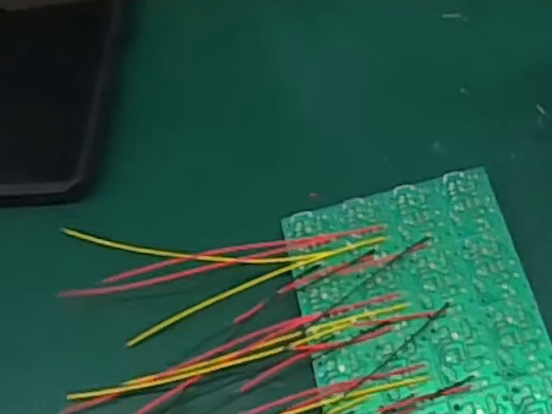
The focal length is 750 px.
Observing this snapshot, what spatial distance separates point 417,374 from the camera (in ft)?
1.05

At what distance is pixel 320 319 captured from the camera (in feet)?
1.12

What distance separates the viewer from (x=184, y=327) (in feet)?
1.19

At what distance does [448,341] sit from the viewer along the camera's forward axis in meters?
0.33

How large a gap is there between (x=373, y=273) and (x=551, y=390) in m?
0.09

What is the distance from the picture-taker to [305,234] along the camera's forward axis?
1.191 feet

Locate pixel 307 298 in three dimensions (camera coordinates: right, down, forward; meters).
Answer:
(0.016, 0.041, 0.346)

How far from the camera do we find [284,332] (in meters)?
0.34

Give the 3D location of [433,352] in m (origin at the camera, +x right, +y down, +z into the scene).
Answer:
(0.069, 0.064, 0.324)

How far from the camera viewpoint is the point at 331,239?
1.180 ft

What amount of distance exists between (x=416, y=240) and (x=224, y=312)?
94 millimetres

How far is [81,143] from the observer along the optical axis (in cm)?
41.5

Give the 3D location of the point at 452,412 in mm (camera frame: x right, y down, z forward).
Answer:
(74, 86, 310)

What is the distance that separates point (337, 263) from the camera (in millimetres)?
352

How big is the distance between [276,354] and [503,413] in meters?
0.10

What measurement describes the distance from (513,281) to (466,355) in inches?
1.61
